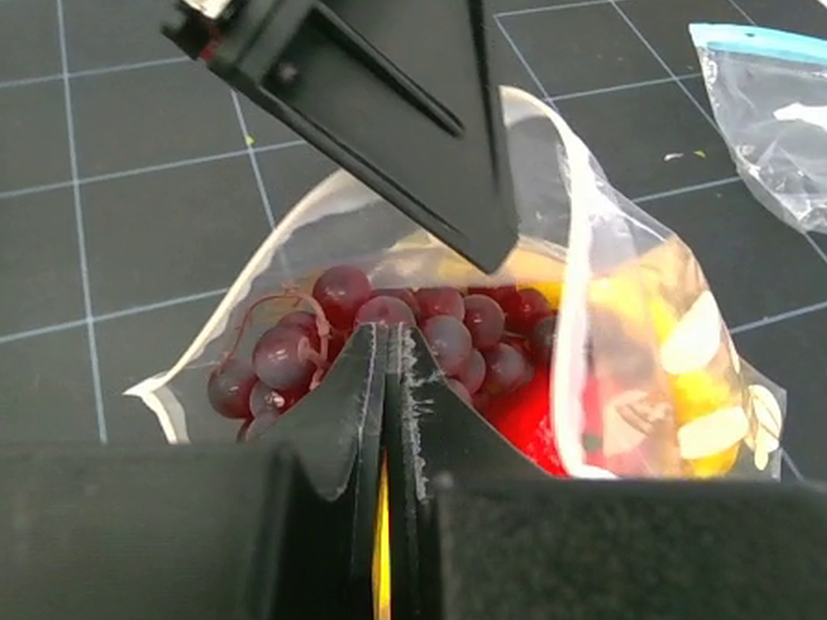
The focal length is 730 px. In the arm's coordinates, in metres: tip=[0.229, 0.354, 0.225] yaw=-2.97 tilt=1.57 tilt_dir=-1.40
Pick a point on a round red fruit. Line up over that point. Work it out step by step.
Round red fruit: at (345, 289)
Spot straight below the gripper: (349, 613)
Gap right in the picture ≈ -0.010 m
Gap up in the picture ≈ 0.049 m
Picture right, in the arm's axes = (cos(yaw), sin(yaw)) = (cos(-2.97), sin(-2.97)) = (-0.985, -0.171)
Picture up, in the arm's axes = (-sin(yaw), cos(yaw)) = (0.171, -0.985)
Move = gap right * picture right + gap up * picture up = -0.010 * (-0.985, -0.171) + 0.049 * (0.171, -0.985) = (0.018, -0.047) m
Target = tip + move = (0.229, 0.354) + (0.018, -0.047) = (0.247, 0.307) m
Length of the move = sqrt(0.018^2 + (-0.047)^2) = 0.050 m
Already lined up (within 0.02 m)? 0.050 >= 0.02, so no
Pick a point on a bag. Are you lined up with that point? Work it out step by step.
Bag: at (591, 350)
Spot straight below the gripper: (349, 613)
Gap right in the picture ≈ 0.053 m
Gap up in the picture ≈ 0.018 m
Picture right, in the arm's axes = (cos(yaw), sin(yaw)) = (cos(-2.97), sin(-2.97)) = (-0.985, -0.171)
Picture up, in the arm's axes = (-sin(yaw), cos(yaw)) = (0.171, -0.985)
Move = gap right * picture right + gap up * picture up = 0.053 * (-0.985, -0.171) + 0.018 * (0.171, -0.985) = (-0.049, -0.027) m
Target = tip + move = (0.229, 0.354) + (-0.049, -0.027) = (0.180, 0.327) m
Length of the move = sqrt((-0.049)^2 + (-0.027)^2) = 0.056 m
Lined up (within 0.02 m)? 0.056 >= 0.02, so no
